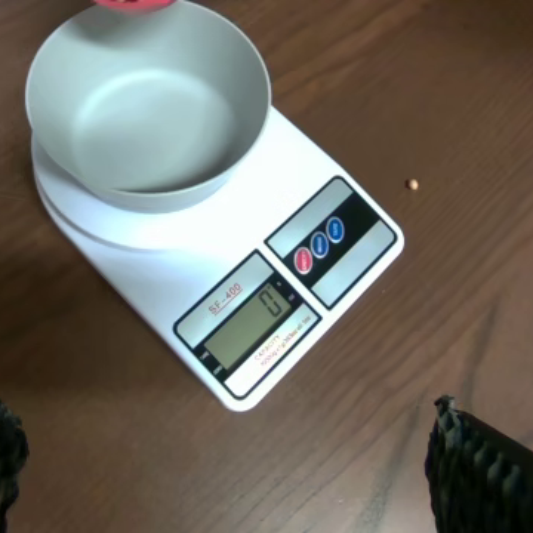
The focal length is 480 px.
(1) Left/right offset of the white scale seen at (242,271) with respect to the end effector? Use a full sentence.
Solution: Centering the tool tip on the white scale calls for a sideways translation of 0.7 cm to the right.
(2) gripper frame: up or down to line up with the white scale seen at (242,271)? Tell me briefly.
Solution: Move down.
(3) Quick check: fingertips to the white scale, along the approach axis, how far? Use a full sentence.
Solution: Counting only the direction the gripper points, the white scale is ahead of the jaw tips by 17.5 cm.
